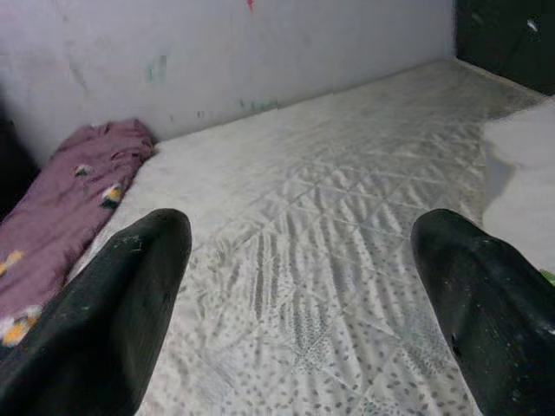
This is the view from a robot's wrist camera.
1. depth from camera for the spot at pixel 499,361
6.5 centimetres or so.
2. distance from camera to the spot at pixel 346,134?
Roughly 102.9 centimetres from the viewpoint.
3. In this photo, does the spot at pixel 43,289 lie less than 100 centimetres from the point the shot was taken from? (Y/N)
Y
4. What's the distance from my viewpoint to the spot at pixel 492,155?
About 59.5 centimetres from the camera.
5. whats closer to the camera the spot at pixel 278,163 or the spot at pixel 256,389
That's the spot at pixel 256,389.
